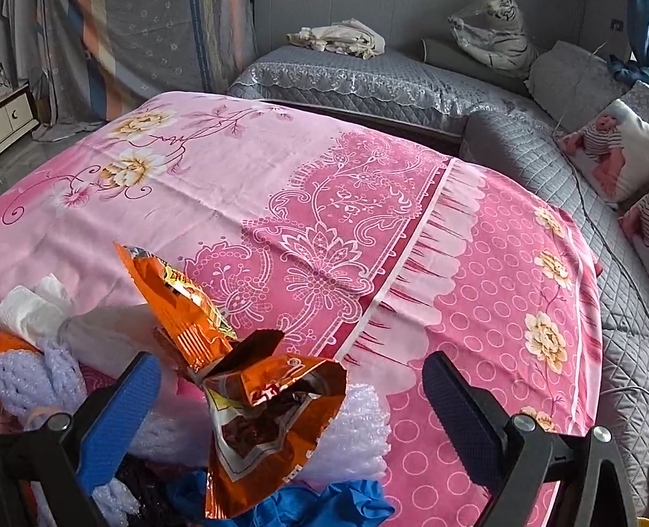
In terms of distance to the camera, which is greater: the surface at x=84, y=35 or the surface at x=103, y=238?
The surface at x=84, y=35.
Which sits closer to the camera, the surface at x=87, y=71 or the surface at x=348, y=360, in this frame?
The surface at x=348, y=360.
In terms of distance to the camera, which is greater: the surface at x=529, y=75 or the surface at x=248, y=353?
The surface at x=529, y=75.
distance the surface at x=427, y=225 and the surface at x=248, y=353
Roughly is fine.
216 mm.
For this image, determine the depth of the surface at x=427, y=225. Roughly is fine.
281 mm.
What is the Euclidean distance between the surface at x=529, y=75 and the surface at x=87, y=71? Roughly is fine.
2911 mm.
